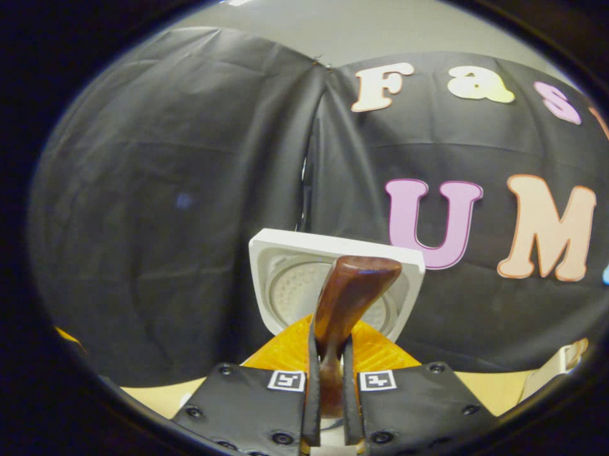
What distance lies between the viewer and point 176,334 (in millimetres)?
578

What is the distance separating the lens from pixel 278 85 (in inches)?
27.59

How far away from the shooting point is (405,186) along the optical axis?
0.575 meters

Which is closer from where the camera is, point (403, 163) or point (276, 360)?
point (276, 360)

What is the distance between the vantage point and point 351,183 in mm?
703

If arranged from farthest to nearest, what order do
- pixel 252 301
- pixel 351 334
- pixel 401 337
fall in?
pixel 252 301 → pixel 401 337 → pixel 351 334

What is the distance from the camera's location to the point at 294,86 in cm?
73.3

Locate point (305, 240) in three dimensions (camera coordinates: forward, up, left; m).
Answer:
(0.260, -0.019, -0.001)

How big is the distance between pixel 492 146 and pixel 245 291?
103.7 cm

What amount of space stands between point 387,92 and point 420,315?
939 millimetres

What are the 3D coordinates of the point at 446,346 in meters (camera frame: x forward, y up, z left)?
(0.432, -0.437, -0.441)

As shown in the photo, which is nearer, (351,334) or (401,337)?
(351,334)

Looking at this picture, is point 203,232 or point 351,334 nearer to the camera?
point 351,334

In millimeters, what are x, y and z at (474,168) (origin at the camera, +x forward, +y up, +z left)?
(412, 203, -474)

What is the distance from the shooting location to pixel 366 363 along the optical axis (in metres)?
0.075

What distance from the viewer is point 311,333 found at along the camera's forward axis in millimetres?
105

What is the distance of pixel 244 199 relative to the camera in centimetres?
72.9

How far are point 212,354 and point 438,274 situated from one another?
97.0cm

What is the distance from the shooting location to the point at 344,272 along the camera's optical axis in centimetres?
7.6

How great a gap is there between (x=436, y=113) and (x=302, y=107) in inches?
21.68

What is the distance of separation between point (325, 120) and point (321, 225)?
0.528 meters

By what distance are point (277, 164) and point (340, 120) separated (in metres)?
0.343

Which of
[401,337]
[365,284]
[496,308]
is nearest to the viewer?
[365,284]
